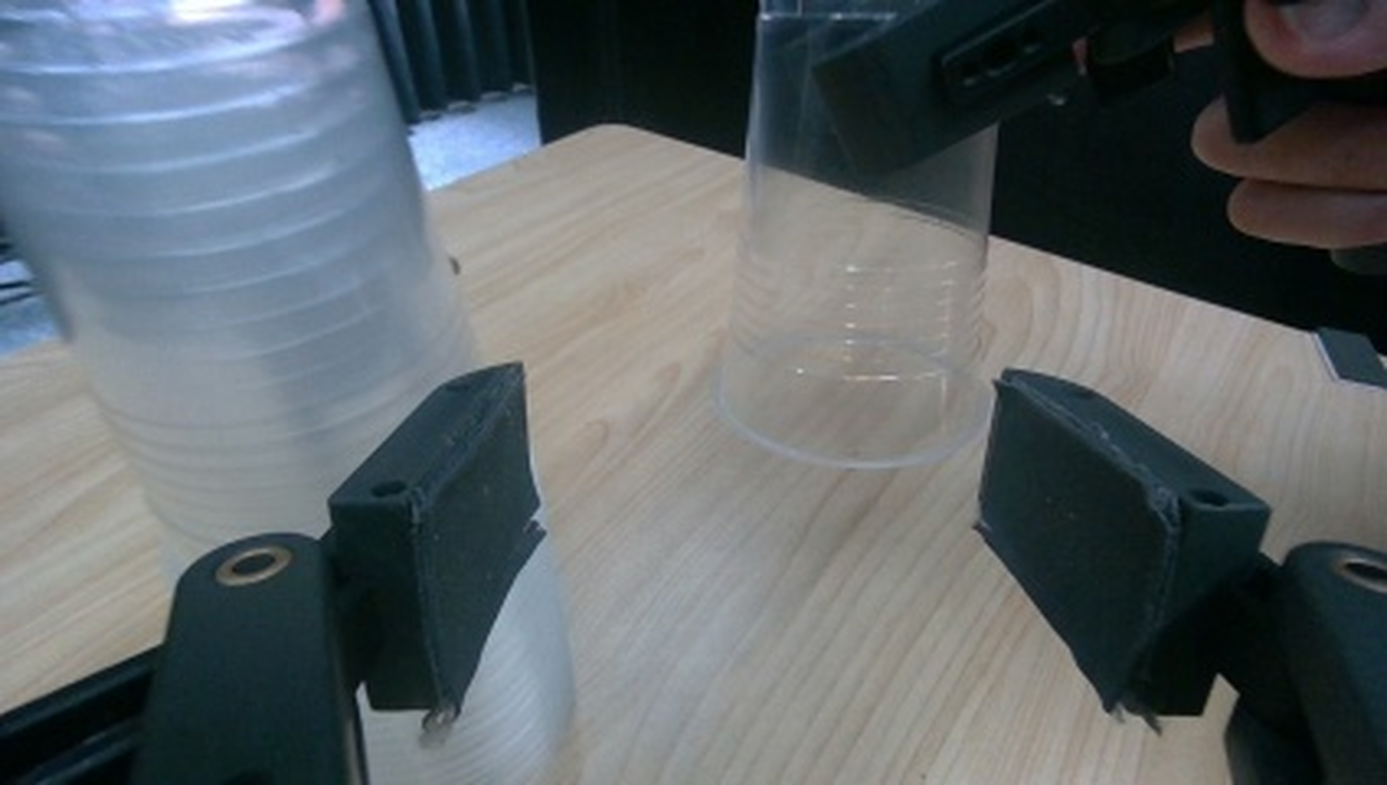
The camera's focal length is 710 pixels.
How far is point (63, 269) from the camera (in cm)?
9.0
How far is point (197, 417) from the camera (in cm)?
10.1
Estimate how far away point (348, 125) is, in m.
0.097
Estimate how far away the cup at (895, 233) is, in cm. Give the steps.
True span: about 5.1 cm
Opposite edges: (742, 232), (984, 235)
Span in pixels = sqrt((984 - 742)^2 + (235 - 232)^2) = 242 px
Depth = focal length * true span / span in pixels = 710 * 5.1 / 242 = 15.0 cm
